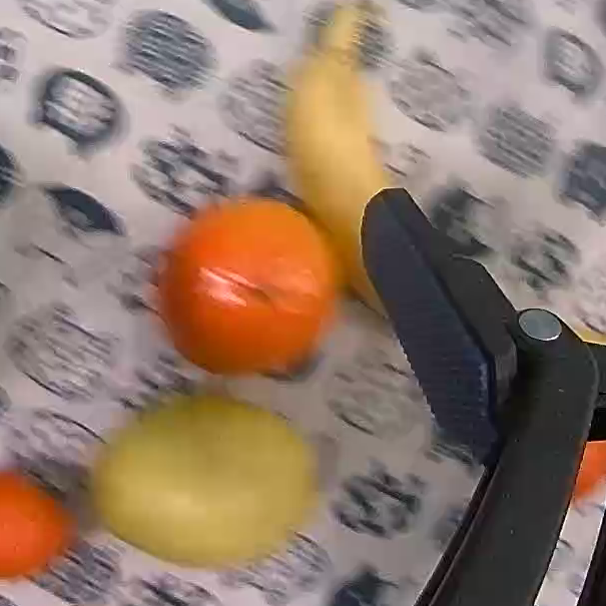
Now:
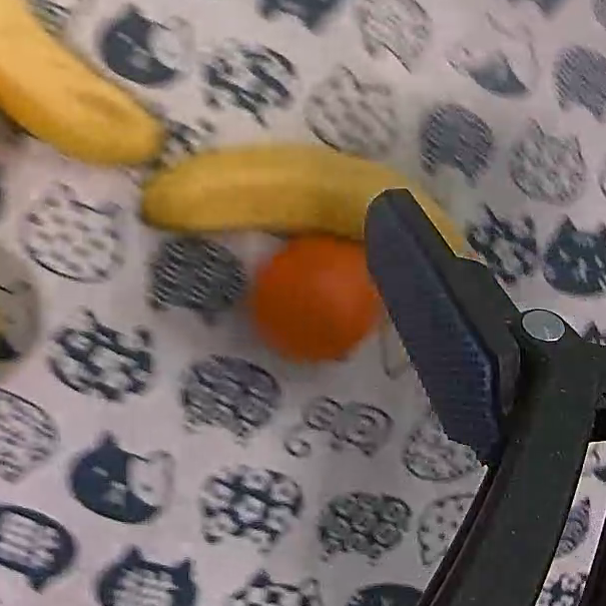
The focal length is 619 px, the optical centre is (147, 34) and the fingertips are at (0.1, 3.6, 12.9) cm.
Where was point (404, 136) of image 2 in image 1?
out of view
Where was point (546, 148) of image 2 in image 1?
out of view
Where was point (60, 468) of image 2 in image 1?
[321, 594]
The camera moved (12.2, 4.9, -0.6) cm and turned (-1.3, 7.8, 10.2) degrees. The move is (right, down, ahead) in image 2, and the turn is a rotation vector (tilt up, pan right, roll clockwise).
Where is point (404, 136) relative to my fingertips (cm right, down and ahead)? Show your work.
Same point in image 1: out of view, so can't triangulate
Depth by eye ≈ 25.3 cm
Right of the camera ≈ 11.3 cm
Down from the camera ≈ 4.5 cm
Offset = (right, down, depth) - fingertips = (11.3, 4.5, 25.3) - (0.1, 3.6, 12.9) = (11.2, 0.9, 12.4) cm
Between the fingers? no
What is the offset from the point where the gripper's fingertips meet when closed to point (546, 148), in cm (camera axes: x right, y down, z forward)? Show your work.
Same point in image 1: out of view, so can't triangulate
Depth by eye ≈ 24.5 cm
Right of the camera ≈ 18.8 cm
Down from the camera ≈ 5.4 cm
Offset = (right, down, depth) - fingertips = (18.8, 5.4, 24.5) - (0.1, 3.6, 12.9) = (18.7, 1.8, 11.6) cm
Between the fingers? no
